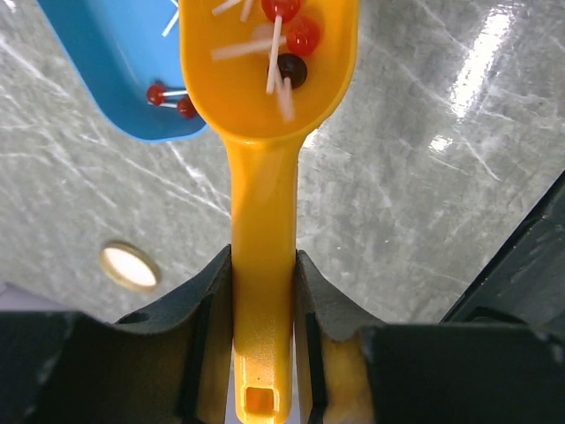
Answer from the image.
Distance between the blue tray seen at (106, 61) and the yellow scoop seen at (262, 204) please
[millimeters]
About 208 millimeters.
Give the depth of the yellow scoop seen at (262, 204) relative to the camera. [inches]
It's about 4.5 inches away.
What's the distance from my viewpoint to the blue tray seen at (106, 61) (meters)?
Roughly 0.248 meters.
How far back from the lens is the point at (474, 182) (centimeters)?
Looks like 23.9 centimeters.
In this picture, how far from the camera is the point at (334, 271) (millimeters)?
Looks like 342 millimeters.
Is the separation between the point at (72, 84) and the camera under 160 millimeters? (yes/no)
no
